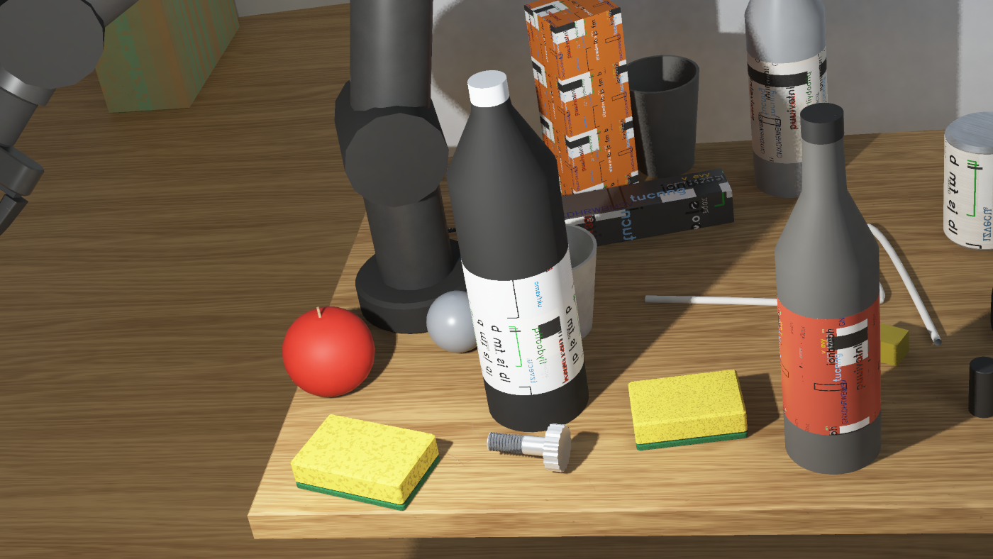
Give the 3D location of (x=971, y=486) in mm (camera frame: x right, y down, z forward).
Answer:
(363, 159, 1220)

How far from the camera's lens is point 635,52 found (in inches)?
72.58

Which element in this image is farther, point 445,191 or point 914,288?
point 445,191

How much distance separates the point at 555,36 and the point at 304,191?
152.6 cm

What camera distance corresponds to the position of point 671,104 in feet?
5.279

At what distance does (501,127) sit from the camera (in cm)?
121.8

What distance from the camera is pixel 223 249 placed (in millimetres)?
2865

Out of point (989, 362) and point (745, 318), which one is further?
point (745, 318)

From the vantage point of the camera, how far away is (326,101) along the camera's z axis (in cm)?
330.3

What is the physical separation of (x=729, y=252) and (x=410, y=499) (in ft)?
1.415

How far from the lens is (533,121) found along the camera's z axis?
6.279 feet

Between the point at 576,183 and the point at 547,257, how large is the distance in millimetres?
369

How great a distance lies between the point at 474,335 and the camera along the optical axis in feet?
4.696

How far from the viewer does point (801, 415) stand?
1234 mm

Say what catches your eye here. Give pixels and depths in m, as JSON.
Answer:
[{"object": "sponge", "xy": [687, 410], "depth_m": 1.300}, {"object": "box", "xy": [583, 91], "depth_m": 1.575}]

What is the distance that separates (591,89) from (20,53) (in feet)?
1.793

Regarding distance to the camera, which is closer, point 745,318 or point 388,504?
point 388,504

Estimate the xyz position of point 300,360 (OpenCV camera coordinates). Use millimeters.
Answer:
(-171, 70, 1390)
